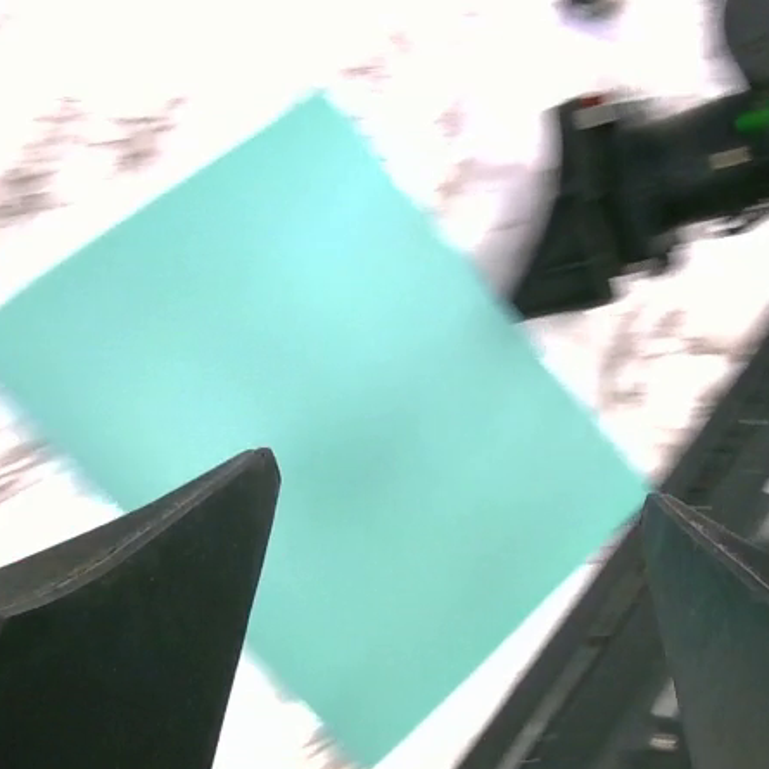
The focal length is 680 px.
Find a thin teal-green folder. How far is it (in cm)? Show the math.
Position in the image: (280, 306)
Opposite edges: (137, 214), (513, 626)
Apparent span = √((513 − 137)² + (626 − 214)²) = 558 px
Real span ≈ 33.0 cm
Distance = focal length × real span / apparent span = 680 × 33.0 / 558 = 40.2 cm
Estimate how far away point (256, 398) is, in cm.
38.7
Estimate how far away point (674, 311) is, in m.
0.485
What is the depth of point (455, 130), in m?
0.439
